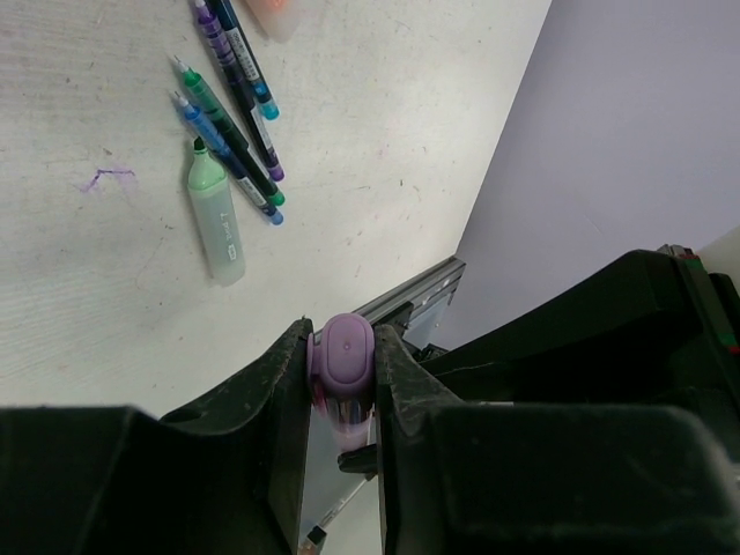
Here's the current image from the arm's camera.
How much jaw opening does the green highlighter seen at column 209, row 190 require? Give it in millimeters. 22 millimeters
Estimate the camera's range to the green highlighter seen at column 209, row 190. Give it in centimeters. 25 centimeters
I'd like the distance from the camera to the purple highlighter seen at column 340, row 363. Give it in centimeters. 11 centimeters
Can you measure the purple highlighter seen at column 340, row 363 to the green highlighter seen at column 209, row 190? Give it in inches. 7 inches
